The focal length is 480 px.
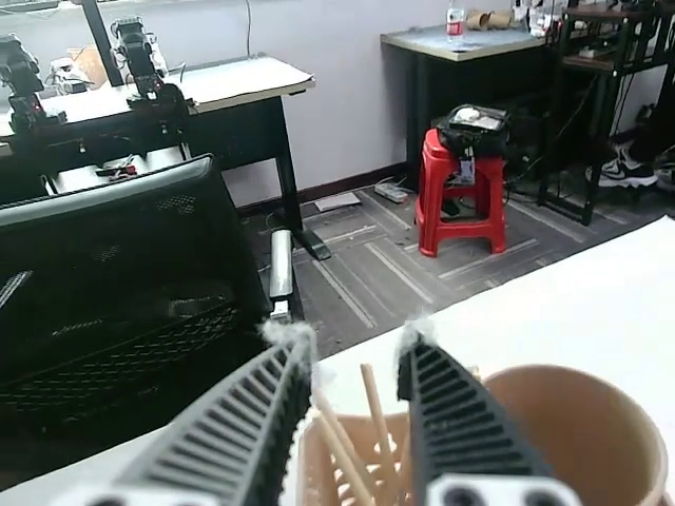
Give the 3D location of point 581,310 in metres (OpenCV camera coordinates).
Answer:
(0.234, 0.057, 0.442)

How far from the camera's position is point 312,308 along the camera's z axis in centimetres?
151.6

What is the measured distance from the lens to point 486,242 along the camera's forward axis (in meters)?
1.72

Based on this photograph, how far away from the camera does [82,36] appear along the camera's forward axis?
153.1 cm

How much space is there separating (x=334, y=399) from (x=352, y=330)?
105.5cm

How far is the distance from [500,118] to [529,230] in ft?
1.72

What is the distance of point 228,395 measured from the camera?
9.9 centimetres

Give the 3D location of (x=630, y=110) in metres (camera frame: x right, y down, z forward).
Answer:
(1.309, -0.594, 2.073)

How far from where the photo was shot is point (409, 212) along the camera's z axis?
191.8 cm

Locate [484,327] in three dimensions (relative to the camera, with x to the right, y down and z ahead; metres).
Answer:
(0.142, 0.072, 0.433)

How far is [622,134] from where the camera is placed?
2044mm

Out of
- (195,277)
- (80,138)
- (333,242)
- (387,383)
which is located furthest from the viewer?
(333,242)

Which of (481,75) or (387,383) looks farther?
(481,75)

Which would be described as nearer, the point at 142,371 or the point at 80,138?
the point at 142,371

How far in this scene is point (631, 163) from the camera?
1920mm

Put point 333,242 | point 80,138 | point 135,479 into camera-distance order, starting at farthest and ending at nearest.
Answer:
1. point 333,242
2. point 80,138
3. point 135,479

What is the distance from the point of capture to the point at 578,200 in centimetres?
188.6

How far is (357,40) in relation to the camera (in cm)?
191.3

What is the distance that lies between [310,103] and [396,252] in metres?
0.74

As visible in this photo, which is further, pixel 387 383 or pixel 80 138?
pixel 80 138

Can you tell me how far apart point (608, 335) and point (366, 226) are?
57.52 inches

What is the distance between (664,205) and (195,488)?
2.21 metres

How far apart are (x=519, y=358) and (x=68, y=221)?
1.443 ft
